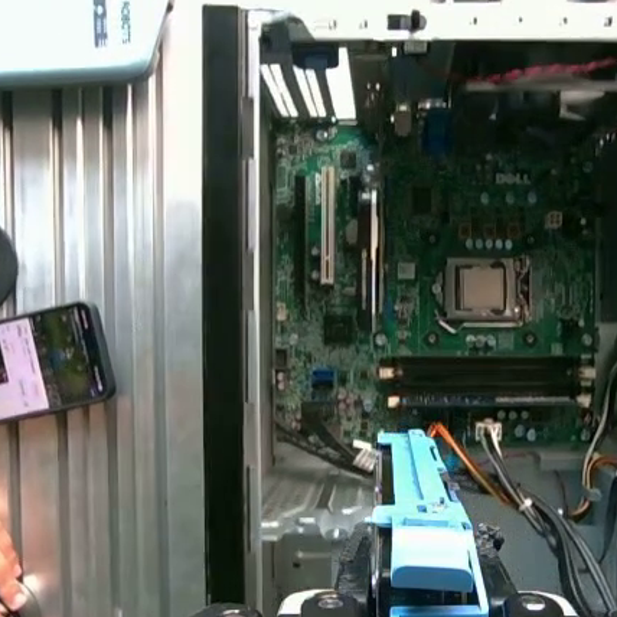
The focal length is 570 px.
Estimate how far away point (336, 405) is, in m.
0.434
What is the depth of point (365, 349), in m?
0.435
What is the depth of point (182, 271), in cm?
44.9
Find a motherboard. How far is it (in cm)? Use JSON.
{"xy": [434, 281], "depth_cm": 43.4}
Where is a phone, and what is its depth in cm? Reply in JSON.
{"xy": [41, 362], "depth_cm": 43.9}
